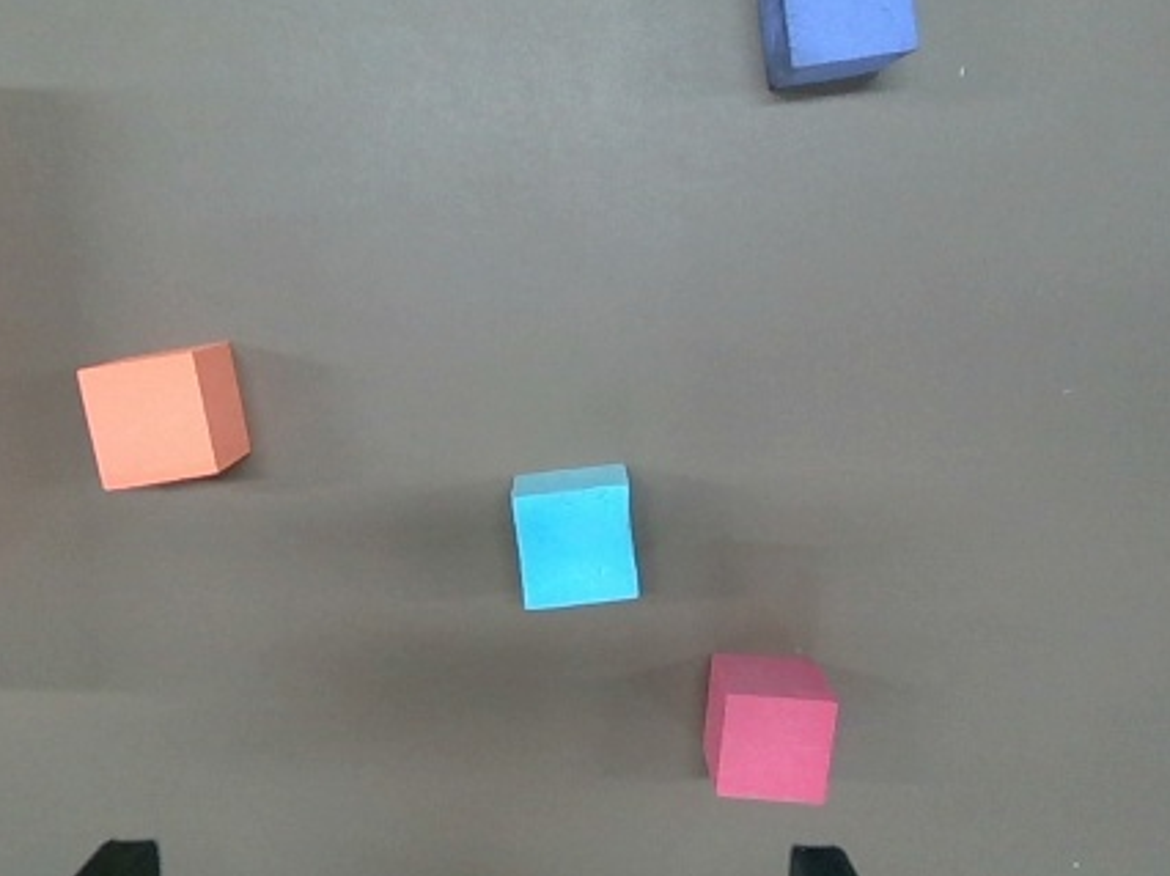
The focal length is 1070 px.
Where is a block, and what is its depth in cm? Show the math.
Pixel: (163, 413)
Endpoints: (91, 432), (239, 402)
Span in the image = √((239 - 91)² + (432 - 402)²) = 151 px
Actual span ≈ 7.5 cm
Distance from the camera = focal length · actual span / span in the image = 1070 · 7.5 / 151 = 53.1 cm
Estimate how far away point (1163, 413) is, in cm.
58.0
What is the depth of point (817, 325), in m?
0.574
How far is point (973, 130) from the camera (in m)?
0.552
